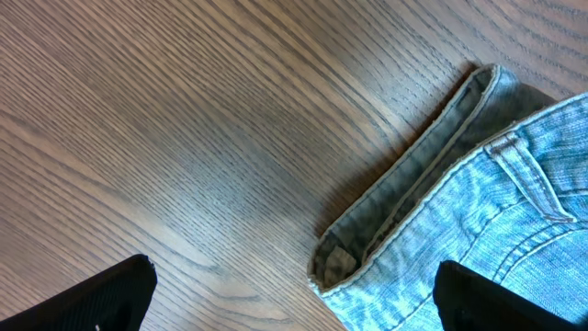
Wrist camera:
The z-distance from the camera to pixel (367,196) is 7 inches.
The z-distance from the camera to pixel (141,98) is 7 inches.
The z-distance from the camera to pixel (286,244) is 8 inches.
The z-distance from the camera to pixel (435,154) is 7 inches.
The z-distance from the camera to pixel (235,126) is 7 inches.
The z-distance from the camera to pixel (239,200) is 8 inches.
Measured from the camera, pixel (44,291) is 9 inches away.
Pixel (367,196) and pixel (435,154) are 2 inches apart.
